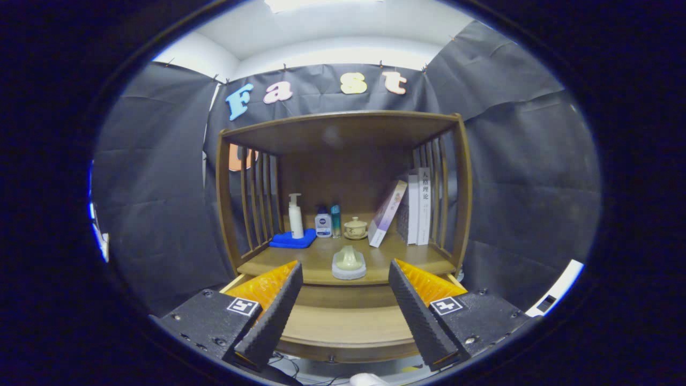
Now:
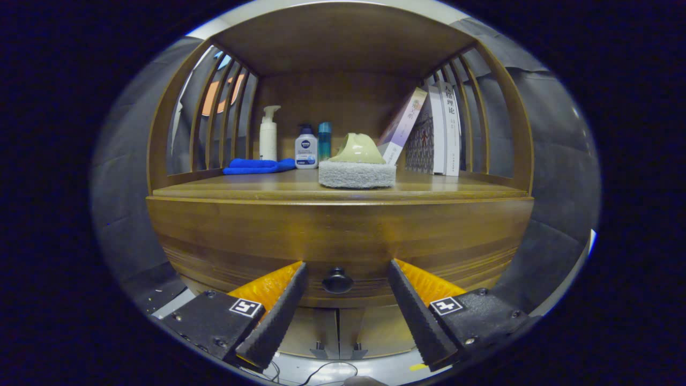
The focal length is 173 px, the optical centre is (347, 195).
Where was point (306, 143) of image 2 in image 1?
[323, 221]
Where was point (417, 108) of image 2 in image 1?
[398, 200]
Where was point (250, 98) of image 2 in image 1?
[274, 174]
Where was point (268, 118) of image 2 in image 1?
[293, 203]
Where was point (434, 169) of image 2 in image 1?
[408, 242]
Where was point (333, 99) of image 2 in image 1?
[339, 181]
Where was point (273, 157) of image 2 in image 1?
[301, 233]
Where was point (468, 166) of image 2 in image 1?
[434, 239]
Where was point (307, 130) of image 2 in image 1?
[323, 210]
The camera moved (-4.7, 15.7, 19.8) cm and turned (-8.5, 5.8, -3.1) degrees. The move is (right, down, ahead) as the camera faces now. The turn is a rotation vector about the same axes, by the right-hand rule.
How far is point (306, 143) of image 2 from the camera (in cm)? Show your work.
In image 1: (323, 221)
Lens distortion: too large to triangulate
Estimated depth ≈ 42.2 cm
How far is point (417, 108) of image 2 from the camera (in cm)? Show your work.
In image 1: (398, 200)
Lens distortion: too large to triangulate
Estimated depth ≈ 28.7 cm
